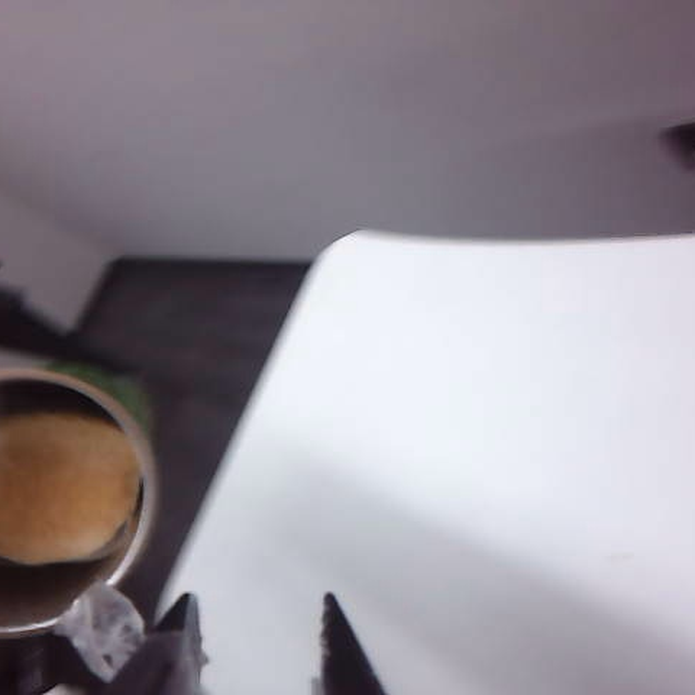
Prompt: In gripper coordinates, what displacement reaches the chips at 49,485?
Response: left: 6.9 centimeters / down: 5.1 centimeters / forward: 7.6 centimeters

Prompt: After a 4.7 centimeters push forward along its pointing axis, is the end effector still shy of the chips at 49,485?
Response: yes

